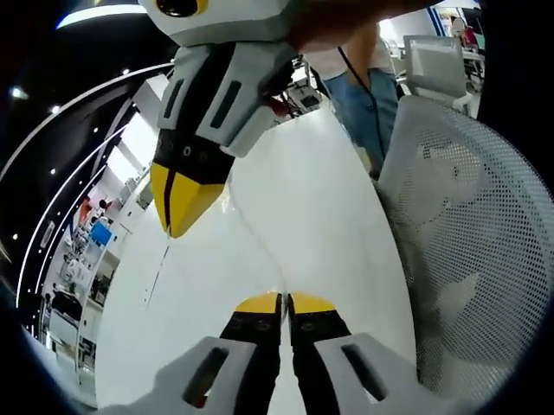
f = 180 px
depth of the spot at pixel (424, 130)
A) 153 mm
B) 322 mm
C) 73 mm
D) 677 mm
A) 153 mm
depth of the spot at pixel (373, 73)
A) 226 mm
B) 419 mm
B) 419 mm
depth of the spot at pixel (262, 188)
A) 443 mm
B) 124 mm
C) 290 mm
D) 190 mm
A) 443 mm
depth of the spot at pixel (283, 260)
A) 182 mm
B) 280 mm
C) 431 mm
B) 280 mm
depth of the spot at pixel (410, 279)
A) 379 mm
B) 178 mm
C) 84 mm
B) 178 mm
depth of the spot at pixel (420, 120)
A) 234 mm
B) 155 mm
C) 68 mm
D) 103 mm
B) 155 mm
